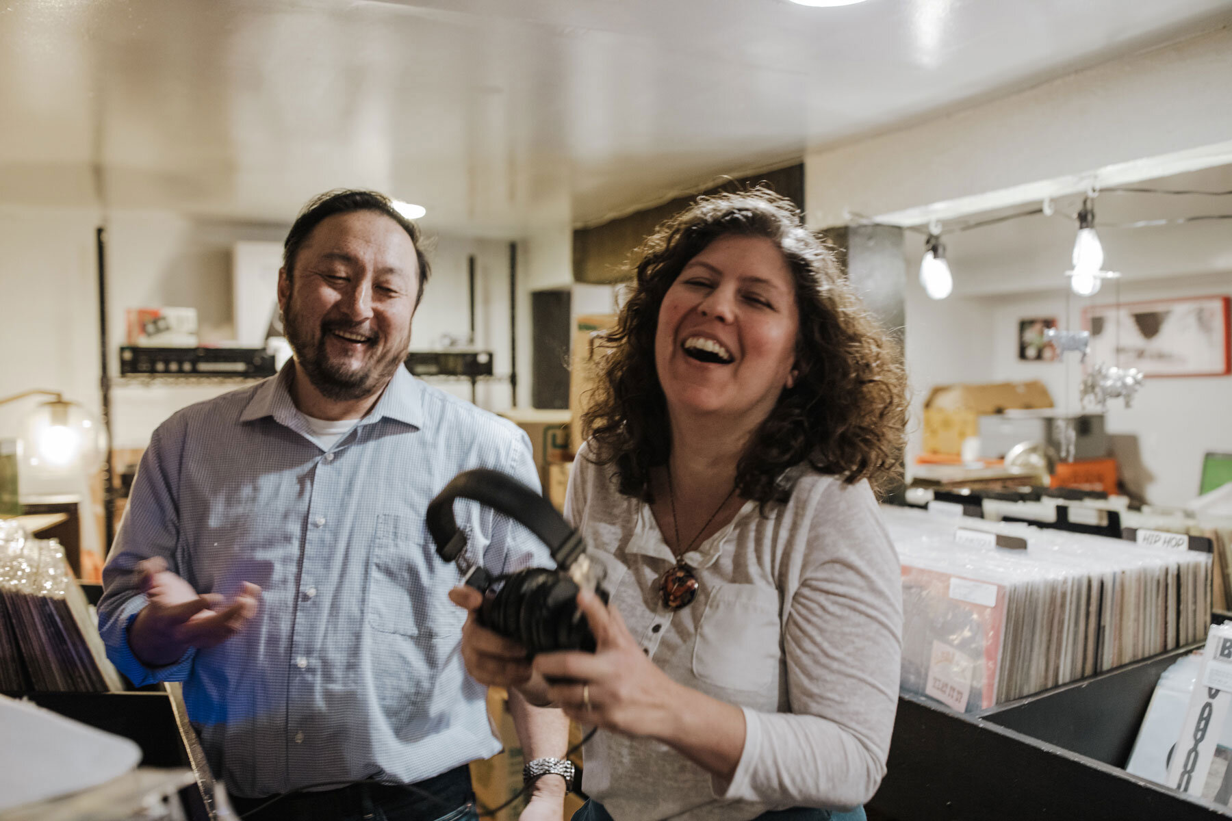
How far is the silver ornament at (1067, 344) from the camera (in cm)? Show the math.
Endpoints: (1044, 335), (1090, 339)
Actual size ≈ 18.4 cm
Size in pixels = √((1090 - 1044)² + (339 - 335)²) = 46 px
Focal length ≈ 800 px
Distance = focal length × actual size / size in pixels = 800 × 18.4 / 46 = 320.0 cm
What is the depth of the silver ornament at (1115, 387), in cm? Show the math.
Endpoints: (1081, 386), (1141, 386)
Actual size ≈ 25.6 cm
Size in pixels = 1141 - 1081 = 60 px
Distance = focal length × actual size / size in pixels = 800 × 25.6 / 60 = 341.3 cm
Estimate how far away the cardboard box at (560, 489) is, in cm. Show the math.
Endpoints: (569, 461), (559, 512)
Actual size ≈ 26.4 cm
Size in pixels = √((569 - 559)² + (512 - 461)²) = 52 px
Distance = focal length × actual size / size in pixels = 800 × 26.4 / 52 = 406.2 cm
